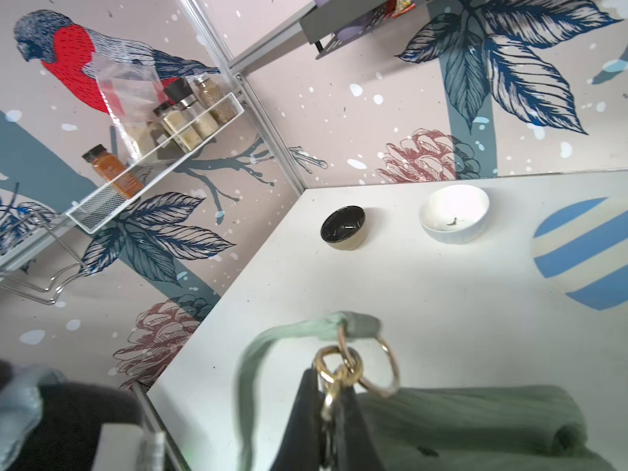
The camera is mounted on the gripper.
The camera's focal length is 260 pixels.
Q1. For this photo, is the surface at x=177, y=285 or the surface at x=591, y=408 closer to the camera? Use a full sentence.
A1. The surface at x=177, y=285 and the surface at x=591, y=408 differ in depth, and the closer of them is the surface at x=591, y=408.

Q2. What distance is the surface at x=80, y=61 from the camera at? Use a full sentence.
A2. The range from the camera to the surface at x=80, y=61 is 577 millimetres.

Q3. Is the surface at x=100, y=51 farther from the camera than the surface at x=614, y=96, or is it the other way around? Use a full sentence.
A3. Between the surface at x=100, y=51 and the surface at x=614, y=96, the greater distance from the camera belongs to the surface at x=100, y=51.

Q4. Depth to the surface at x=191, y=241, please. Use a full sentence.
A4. The distance between the camera and the surface at x=191, y=241 comes out to 771 millimetres.

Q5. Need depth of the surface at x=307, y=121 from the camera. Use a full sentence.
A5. The distance from the camera to the surface at x=307, y=121 is 798 millimetres.

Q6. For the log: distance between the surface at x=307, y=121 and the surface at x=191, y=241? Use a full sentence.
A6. The surface at x=307, y=121 and the surface at x=191, y=241 are 475 millimetres apart.

